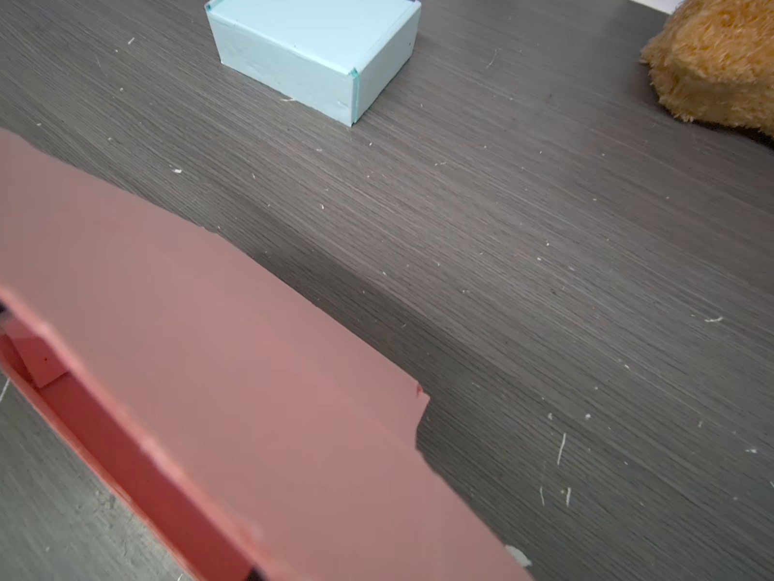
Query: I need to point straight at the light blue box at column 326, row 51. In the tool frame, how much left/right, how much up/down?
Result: 9 mm left / 131 mm up.
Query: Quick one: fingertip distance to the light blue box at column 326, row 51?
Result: About 273 mm.
